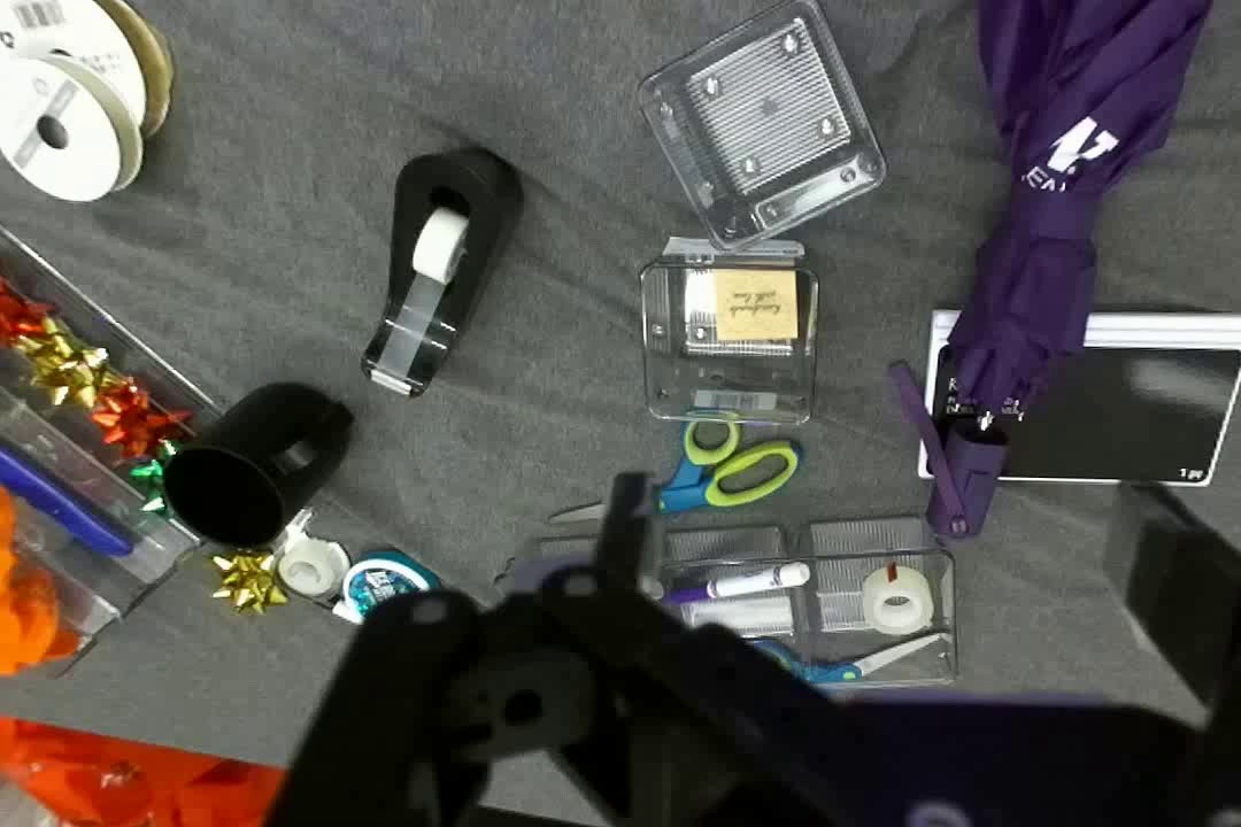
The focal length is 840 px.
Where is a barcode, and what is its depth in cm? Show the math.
Location: (722, 400)
Edges: (694, 399), (775, 402)
Span in the image = √((775 − 694)² + (402 − 399)²) = 81 px
True span ≈ 5.0 cm
Depth = focal length × true span ÷ span in the image = 840 × 5.0 ÷ 81 = 51.9 cm
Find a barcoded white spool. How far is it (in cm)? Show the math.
Location: (69, 133)
Edges: (71, 62), (71, 200)
Span in the image = 200 − 62 = 138 px
True span ≈ 8.1 cm
Depth = focal length × true span ÷ span in the image = 840 × 8.1 ÷ 138 = 49.3 cm
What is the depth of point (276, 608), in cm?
73.0
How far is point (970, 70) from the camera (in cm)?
46.2
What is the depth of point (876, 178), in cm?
48.8
